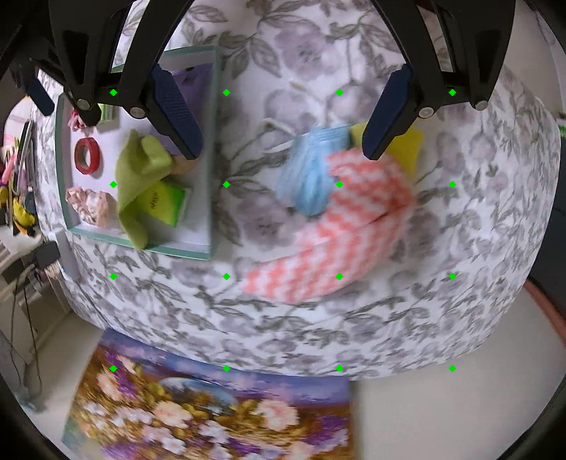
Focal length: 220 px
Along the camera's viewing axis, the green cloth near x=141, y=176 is 17.4 centimetres out.
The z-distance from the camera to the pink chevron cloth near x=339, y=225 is 18.9 centimetres.
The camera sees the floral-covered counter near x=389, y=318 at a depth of 29.6 centimetres.
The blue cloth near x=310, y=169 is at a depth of 20.1 centimetres.
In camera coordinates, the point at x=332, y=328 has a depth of 30.2 centimetres.
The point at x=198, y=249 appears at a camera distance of 24.4 centimetres.
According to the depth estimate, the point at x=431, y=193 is 22.2 centimetres from the camera.
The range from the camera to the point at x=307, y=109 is 19.8 centimetres.
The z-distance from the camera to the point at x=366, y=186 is 18.0 centimetres.
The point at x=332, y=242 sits 17.8 centimetres from the camera.
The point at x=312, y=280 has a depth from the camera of 18.3 centimetres.
